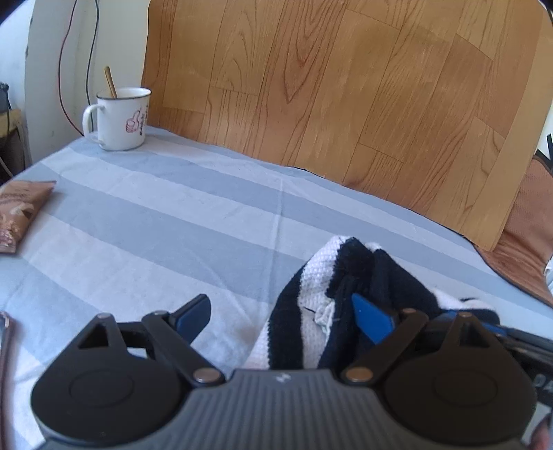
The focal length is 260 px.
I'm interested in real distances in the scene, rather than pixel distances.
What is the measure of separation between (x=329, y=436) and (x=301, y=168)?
406mm

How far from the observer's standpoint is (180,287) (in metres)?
0.18

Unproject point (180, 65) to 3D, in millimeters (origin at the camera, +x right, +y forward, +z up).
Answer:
(-169, 336, 283)

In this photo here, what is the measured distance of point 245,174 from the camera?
13.64 inches

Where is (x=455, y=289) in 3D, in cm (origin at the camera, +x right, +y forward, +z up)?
(22.6, 27.8, -7.0)

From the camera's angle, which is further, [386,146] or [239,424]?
[386,146]

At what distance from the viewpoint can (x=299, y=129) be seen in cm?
38.7

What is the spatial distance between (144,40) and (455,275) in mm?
631

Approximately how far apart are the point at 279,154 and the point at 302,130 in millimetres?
54

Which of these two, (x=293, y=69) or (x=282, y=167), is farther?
(x=282, y=167)

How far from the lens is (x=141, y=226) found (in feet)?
0.70

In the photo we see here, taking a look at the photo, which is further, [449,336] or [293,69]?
[293,69]

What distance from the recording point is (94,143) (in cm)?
30.4

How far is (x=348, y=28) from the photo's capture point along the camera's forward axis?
273mm

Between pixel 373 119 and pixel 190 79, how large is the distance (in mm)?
304

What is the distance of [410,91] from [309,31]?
0.18 metres

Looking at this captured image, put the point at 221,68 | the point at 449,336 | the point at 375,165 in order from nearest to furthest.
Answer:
the point at 449,336
the point at 221,68
the point at 375,165

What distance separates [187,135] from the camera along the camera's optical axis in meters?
0.41

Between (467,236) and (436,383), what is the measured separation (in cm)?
49.3

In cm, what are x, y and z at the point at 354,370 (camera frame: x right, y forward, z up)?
(1.9, 6.1, -3.6)

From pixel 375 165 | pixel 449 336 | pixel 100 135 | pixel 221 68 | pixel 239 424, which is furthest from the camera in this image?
pixel 375 165

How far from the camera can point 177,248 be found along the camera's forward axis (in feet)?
0.69

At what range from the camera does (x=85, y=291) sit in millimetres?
147
